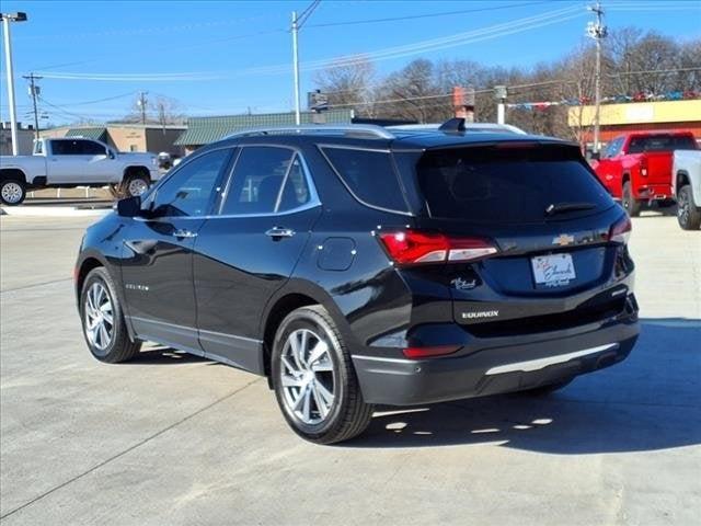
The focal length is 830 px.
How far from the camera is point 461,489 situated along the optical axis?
4.13 m

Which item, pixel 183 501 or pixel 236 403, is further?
pixel 236 403

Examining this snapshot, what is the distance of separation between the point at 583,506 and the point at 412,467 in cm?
95

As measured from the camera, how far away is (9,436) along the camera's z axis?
5.27m

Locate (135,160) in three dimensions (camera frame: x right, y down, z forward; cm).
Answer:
(-761, -362, 2920)

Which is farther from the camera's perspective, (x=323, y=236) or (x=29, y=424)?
(x=29, y=424)

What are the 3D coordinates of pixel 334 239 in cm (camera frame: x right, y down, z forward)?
(-9, -13, 453)

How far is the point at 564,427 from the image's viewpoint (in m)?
5.00

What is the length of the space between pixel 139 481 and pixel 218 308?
133 centimetres

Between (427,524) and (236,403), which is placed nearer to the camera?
(427,524)

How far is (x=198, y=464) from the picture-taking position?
4.66 meters

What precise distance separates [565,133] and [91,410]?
74924mm

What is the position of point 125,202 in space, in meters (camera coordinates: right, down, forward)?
(-1.78, -0.48, 6.53)

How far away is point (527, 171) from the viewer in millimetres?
4676

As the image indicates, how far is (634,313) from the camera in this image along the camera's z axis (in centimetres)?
493

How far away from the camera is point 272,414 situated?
546cm

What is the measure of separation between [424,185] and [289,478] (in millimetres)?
1705

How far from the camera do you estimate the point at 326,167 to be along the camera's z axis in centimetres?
483

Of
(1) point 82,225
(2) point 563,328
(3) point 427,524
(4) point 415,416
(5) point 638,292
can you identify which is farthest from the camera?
(1) point 82,225

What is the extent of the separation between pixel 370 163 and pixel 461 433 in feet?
5.63

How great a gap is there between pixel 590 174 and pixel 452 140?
1.04 m

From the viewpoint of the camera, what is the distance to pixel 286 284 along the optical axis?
4789 millimetres

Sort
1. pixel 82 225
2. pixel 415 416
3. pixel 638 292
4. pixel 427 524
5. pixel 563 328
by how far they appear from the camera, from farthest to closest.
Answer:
pixel 82 225 > pixel 638 292 > pixel 415 416 > pixel 563 328 > pixel 427 524
